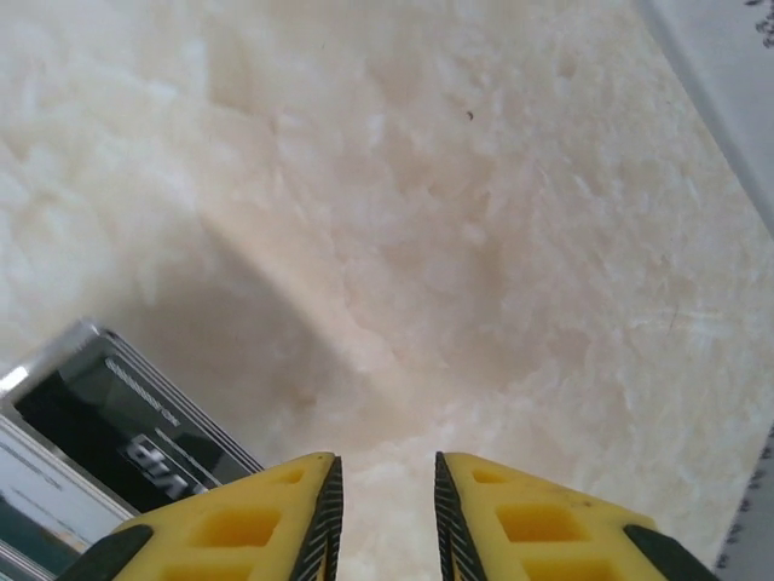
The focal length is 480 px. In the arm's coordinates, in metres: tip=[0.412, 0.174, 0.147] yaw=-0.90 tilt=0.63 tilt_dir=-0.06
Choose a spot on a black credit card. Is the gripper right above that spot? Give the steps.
Black credit card: at (134, 424)
Where the gripper would land: (254, 374)
Error right in the image ≈ -0.047 m
Error up in the image ≈ -0.003 m
Image right, in the arm's axes = (cos(yaw), sin(yaw)) = (cos(-0.90), sin(-0.90)) = (0.622, -0.783)
Image up, in the arm's axes = (-sin(yaw), cos(yaw)) = (0.783, 0.622)
Move = error right × image right + error up × image up = -0.047 × (0.622, -0.783) + (-0.003) × (0.783, 0.622) = (-0.032, 0.035) m
Target = tip + move = (0.412, 0.174) + (-0.032, 0.035) = (0.380, 0.209) m
Length of the move = √((-0.032)² + 0.035²) = 0.047 m
Lined up (within 0.02 m)? 0.047 ≥ 0.02, so no
